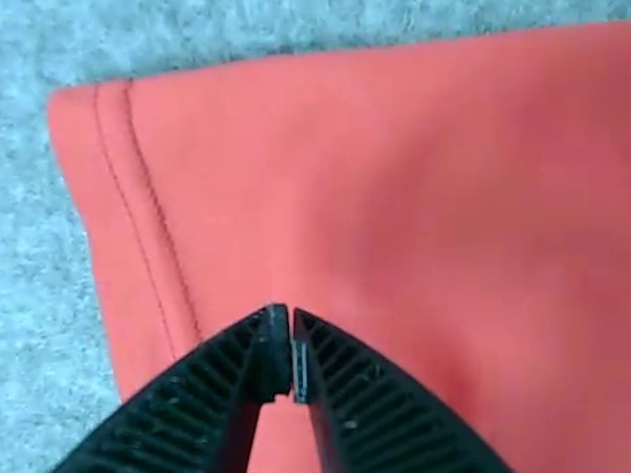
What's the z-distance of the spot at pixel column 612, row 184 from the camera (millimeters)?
153
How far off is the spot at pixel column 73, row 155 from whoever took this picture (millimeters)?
161
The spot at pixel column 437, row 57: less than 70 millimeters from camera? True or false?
false
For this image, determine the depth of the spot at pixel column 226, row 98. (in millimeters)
158
